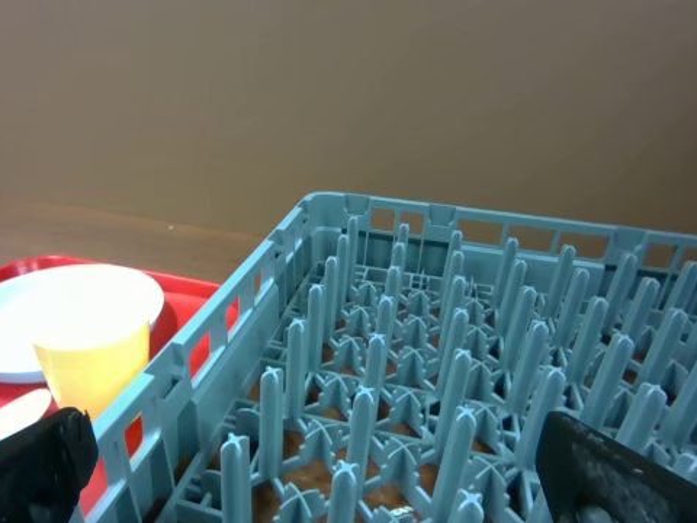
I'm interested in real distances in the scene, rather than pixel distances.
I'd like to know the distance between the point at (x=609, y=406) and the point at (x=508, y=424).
Approximately 0.068 m.
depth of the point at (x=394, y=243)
Approximately 0.529 m.
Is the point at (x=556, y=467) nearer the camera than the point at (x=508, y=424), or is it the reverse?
The point at (x=556, y=467).
